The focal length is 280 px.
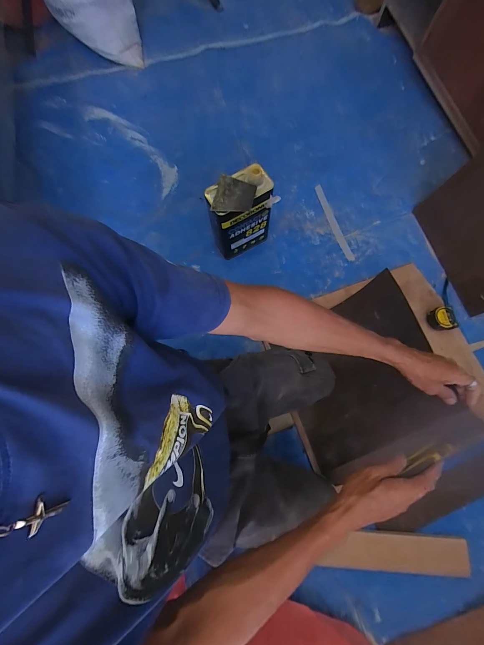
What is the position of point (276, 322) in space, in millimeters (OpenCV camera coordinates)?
(44, 0, 358)

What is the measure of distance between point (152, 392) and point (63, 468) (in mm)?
91

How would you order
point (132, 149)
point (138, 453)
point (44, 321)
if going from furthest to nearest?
1. point (132, 149)
2. point (138, 453)
3. point (44, 321)

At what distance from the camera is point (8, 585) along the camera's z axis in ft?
0.463

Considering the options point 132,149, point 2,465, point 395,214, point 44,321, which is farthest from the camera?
point 132,149

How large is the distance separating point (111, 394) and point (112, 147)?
1.193 m

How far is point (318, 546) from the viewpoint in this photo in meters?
0.352

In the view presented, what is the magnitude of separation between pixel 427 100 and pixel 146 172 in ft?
3.837

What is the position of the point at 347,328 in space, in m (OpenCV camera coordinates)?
(0.151, 0.008, 0.395)

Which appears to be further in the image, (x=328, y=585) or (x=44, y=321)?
(x=328, y=585)

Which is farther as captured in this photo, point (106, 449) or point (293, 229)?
point (293, 229)

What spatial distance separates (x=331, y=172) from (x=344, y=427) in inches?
33.97

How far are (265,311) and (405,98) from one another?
4.552 ft

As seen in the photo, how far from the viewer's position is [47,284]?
0.170m

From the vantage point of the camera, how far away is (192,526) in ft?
1.021

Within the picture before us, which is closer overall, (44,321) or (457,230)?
(44,321)

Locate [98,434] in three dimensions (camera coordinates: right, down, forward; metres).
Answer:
(-0.098, 0.076, 0.188)

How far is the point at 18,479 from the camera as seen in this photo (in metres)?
0.148

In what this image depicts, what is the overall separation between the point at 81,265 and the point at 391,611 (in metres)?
0.951

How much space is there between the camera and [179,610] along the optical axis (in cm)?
31.0

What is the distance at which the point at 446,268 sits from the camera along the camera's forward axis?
0.881 m

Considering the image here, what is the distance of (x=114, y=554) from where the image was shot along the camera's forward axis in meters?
0.224

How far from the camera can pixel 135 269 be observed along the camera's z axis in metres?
0.220
